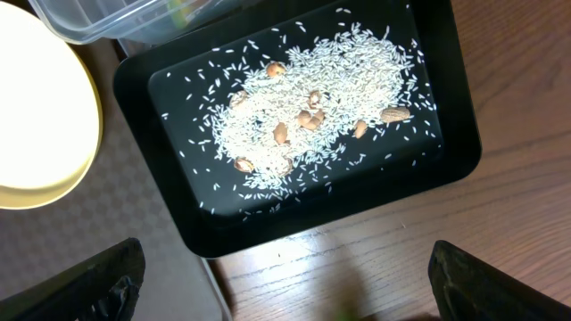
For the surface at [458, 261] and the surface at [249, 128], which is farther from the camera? My answer is the surface at [249, 128].
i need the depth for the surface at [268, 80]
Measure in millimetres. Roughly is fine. 267 millimeters.
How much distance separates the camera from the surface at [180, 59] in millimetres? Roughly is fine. Roughly 263 millimeters from the viewpoint.
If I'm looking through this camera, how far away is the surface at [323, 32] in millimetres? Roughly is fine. About 258 millimeters.
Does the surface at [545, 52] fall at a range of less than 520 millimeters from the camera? yes
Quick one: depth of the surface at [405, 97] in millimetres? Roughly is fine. Roughly 270 millimeters.
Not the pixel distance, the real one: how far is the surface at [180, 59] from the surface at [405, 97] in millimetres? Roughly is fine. ~211 millimeters
